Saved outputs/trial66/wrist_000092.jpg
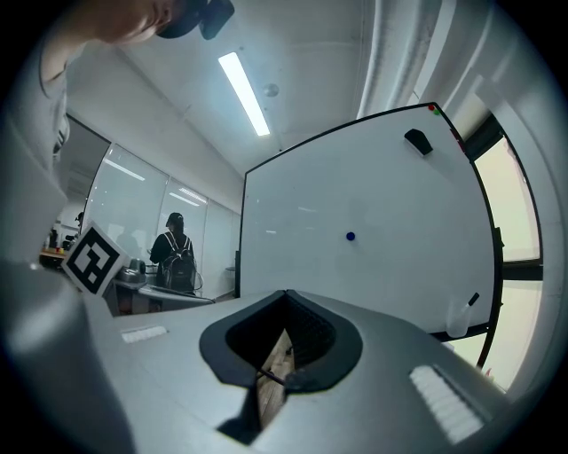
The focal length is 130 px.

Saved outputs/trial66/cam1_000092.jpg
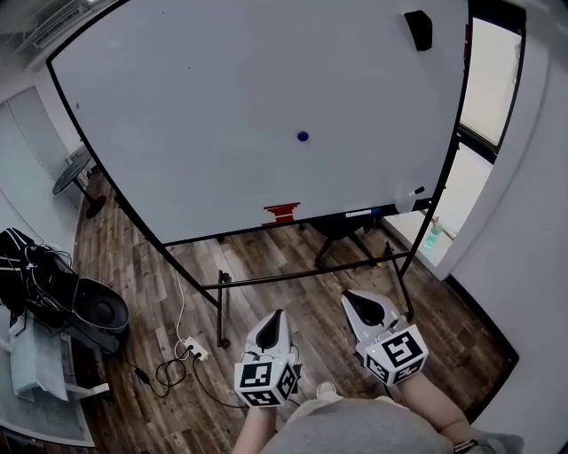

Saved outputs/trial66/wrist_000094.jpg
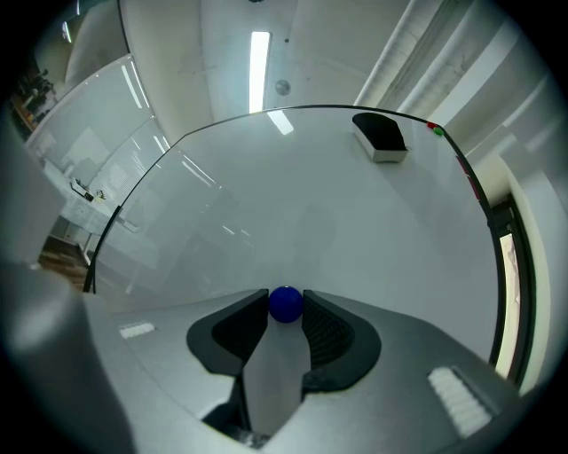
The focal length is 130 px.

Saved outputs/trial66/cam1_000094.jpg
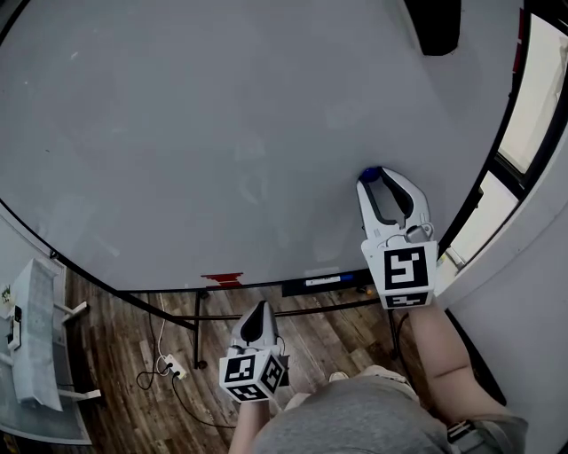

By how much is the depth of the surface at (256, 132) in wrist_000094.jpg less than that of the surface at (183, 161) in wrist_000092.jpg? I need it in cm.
178.4 centimetres
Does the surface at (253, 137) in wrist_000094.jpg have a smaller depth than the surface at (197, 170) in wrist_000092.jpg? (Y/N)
Y
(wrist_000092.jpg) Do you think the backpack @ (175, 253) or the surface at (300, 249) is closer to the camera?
the surface at (300, 249)
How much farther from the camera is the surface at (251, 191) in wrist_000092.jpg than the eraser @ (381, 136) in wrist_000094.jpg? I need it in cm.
71.5 centimetres
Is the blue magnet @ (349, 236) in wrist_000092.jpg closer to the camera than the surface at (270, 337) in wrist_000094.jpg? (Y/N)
N
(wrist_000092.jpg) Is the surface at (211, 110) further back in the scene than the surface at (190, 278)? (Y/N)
Y
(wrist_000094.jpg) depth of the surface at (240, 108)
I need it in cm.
about 193.9 centimetres
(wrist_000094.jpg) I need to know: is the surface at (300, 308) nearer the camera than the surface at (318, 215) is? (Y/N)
Y
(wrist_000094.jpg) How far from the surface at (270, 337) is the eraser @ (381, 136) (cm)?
about 27.4 centimetres
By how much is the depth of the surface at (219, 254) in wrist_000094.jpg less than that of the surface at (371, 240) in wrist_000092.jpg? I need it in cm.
26.9 centimetres
